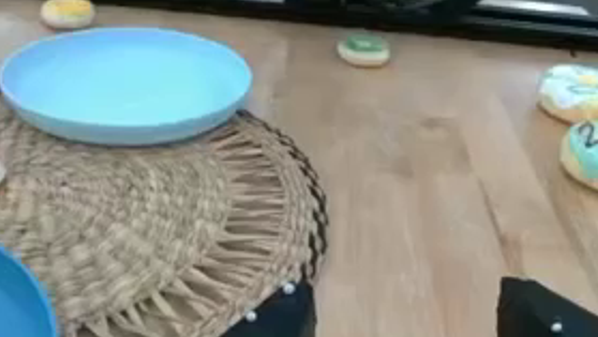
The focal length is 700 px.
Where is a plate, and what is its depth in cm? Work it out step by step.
Location: (108, 84)
Opposite edges: (1, 86), (249, 86)
Apparent size = 249 - 1 = 248 px
Real size ≈ 17.8 cm
Depth = focal length * real size / apparent size = 700 * 17.8 / 248 = 50.2 cm
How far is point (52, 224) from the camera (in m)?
0.392
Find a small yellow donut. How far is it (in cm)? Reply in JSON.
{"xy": [65, 11], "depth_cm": 67.9}
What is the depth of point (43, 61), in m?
0.545
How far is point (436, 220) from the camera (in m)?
0.447
